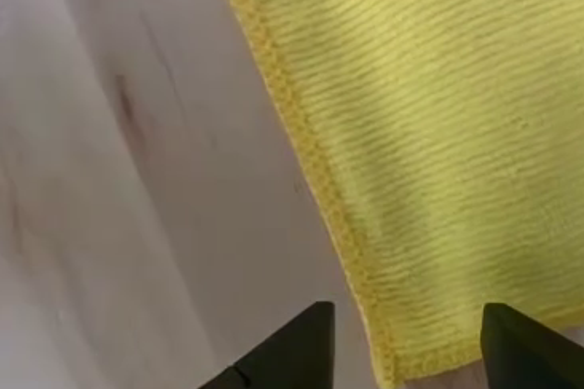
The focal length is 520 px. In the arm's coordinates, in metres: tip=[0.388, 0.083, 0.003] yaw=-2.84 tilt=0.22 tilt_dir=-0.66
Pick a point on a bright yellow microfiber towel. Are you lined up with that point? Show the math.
Bright yellow microfiber towel: pixel (557, 123)
Going straight down, the gripper lands at: (421, 307)
Offset right in the image ≈ 0.029 m
Offset up in the image ≈ 0.043 m
Image right, in the arm's axes = (cos(yaw), sin(yaw)) = (cos(-2.84), sin(-2.84)) = (-0.955, -0.297)
Image up, in the arm's axes = (-sin(yaw), cos(yaw)) = (0.297, -0.955)
Move = offset right * image right + offset up * image up = 0.029 * (-0.955, -0.297) + 0.043 * (0.297, -0.955) = (-0.015, -0.050) m
Target = tip + move = (0.388, 0.083) + (-0.015, -0.050) = (0.373, 0.033) m
Distance to move = sqrt((-0.015)^2 + (-0.050)^2) = 0.052 m
Lined up (within 0.02 m)? 0.052 >= 0.02, so no
